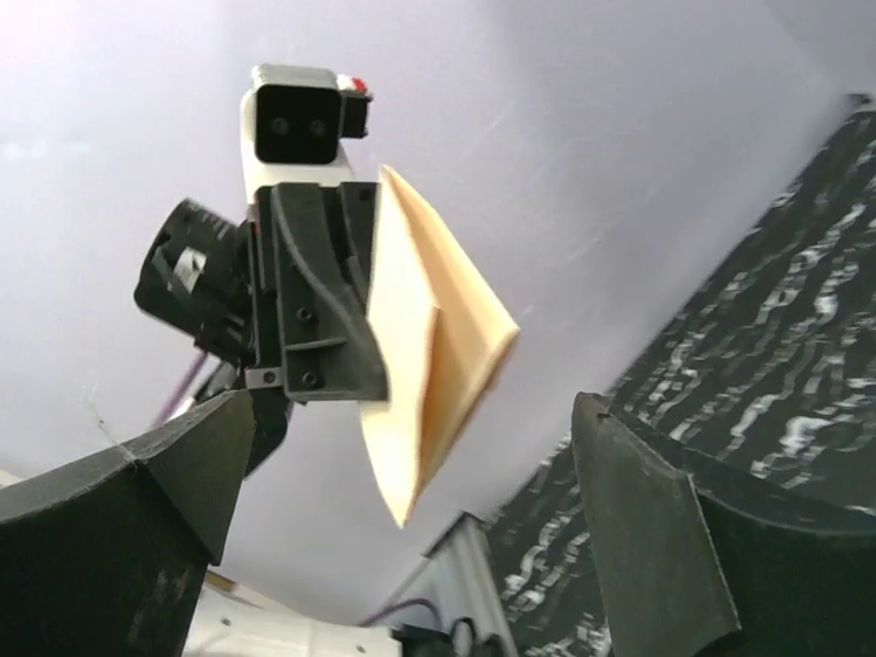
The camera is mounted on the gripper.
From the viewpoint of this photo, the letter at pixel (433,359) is 16.7 cm away.
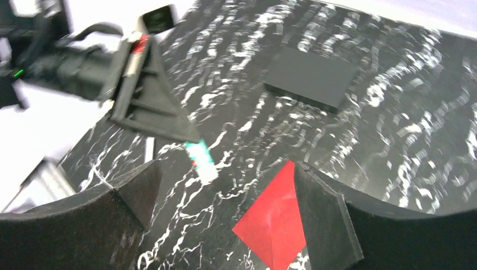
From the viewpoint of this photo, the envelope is 41.7 cm away.
